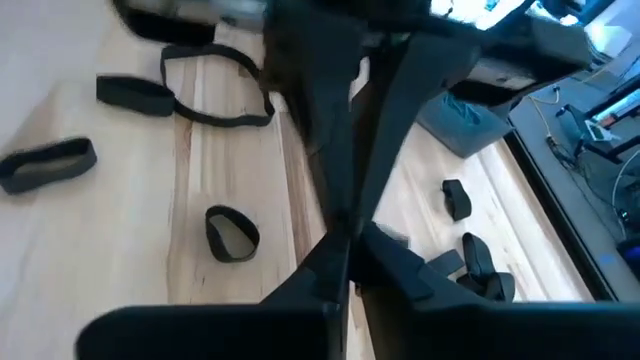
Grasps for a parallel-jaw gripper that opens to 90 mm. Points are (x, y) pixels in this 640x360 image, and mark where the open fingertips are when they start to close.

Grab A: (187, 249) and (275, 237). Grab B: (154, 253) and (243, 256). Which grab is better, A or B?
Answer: A

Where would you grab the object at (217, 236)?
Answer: [[188, 214], [270, 251]]

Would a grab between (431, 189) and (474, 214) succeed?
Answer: Yes

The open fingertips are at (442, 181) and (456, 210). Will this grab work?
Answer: No

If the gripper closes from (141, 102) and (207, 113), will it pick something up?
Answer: No

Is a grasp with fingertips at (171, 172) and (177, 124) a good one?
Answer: No

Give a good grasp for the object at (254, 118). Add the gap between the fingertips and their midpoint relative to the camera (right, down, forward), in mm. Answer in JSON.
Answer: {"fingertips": [[151, 76], [162, 131]], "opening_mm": 66, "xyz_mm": [-152, -71, 292]}

